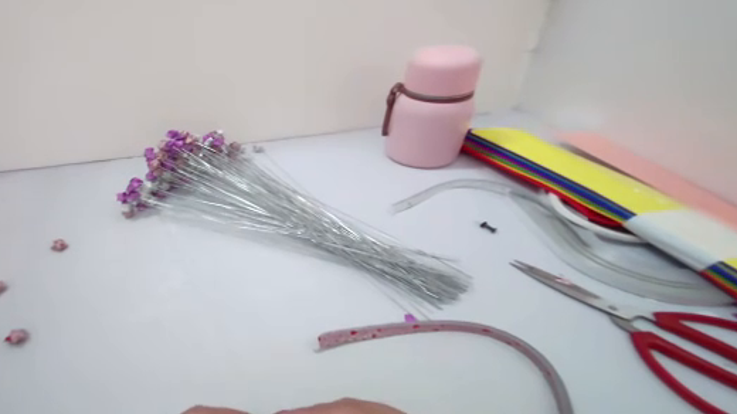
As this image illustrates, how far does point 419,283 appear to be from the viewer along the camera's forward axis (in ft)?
1.254

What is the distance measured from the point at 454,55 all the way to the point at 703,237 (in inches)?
10.74

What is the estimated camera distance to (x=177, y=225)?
1.313 ft

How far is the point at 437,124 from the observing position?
508 millimetres

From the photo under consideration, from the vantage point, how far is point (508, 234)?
455 millimetres

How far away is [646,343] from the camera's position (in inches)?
14.80

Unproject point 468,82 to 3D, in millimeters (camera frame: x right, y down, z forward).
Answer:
(95, -166, 477)

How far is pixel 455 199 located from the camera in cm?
49.0

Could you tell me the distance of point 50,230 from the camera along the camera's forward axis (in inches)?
14.75

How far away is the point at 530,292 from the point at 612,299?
0.052m

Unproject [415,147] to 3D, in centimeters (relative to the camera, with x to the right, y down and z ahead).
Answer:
(4.8, -8.9, 52.7)

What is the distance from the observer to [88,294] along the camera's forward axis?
31.9 centimetres

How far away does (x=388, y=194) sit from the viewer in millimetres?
485

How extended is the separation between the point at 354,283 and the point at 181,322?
0.454 ft

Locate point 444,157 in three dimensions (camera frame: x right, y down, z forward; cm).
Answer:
(7.9, -7.7, 54.7)
